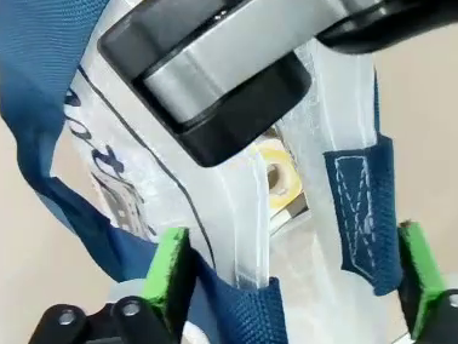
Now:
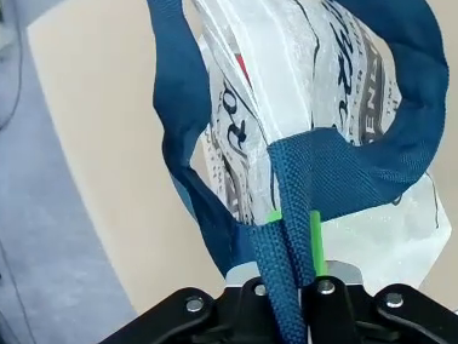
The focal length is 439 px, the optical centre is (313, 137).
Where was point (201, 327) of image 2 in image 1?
on the gripper
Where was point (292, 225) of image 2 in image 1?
moved
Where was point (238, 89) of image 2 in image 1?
moved
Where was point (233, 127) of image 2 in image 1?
moved
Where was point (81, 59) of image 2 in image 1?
out of view
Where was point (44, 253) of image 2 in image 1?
out of view
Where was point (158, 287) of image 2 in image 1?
out of view
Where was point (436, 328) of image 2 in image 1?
on the gripper
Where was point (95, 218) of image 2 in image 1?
out of view
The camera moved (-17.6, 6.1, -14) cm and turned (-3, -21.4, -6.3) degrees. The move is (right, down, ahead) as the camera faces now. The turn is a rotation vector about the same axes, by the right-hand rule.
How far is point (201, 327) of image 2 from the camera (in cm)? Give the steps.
Same point in image 1: it moves with the camera, so can't triangulate
Depth ~ 9.9 cm
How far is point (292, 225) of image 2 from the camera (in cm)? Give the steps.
Same point in image 1: it moved, so can't triangulate
Depth ~ 11.9 cm
